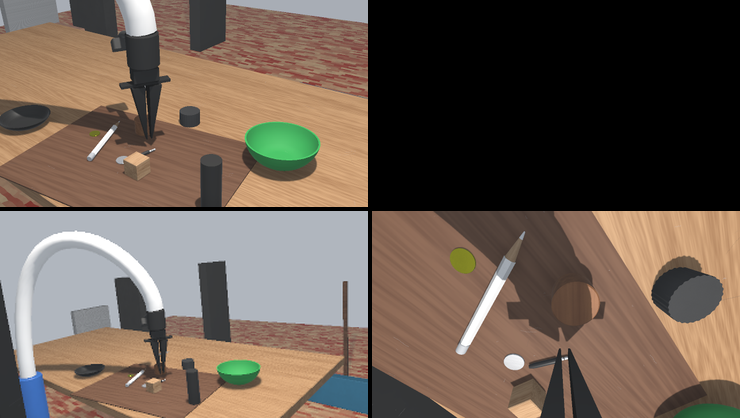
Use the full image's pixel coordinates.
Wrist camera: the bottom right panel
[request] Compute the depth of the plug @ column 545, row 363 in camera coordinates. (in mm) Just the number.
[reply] 201
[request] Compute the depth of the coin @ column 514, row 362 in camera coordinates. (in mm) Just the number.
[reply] 205
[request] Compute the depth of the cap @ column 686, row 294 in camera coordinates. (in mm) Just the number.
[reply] 141
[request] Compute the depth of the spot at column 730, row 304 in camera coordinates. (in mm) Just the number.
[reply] 177
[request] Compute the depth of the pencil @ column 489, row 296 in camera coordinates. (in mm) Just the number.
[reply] 157
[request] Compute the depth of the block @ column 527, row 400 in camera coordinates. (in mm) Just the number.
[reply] 194
